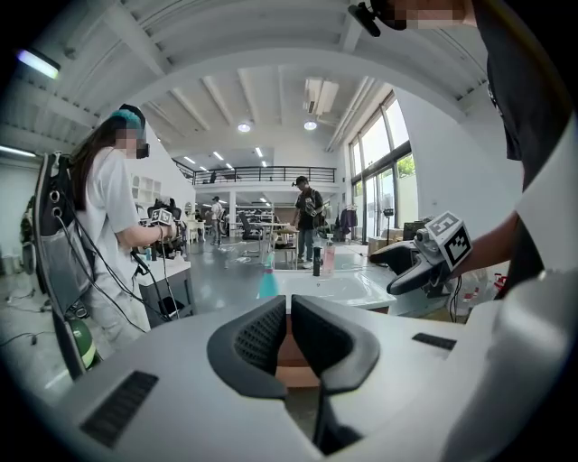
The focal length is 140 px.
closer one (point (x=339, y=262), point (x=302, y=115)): Point (x=339, y=262)
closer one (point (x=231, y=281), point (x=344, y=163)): Point (x=231, y=281)
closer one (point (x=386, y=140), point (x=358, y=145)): Point (x=386, y=140)
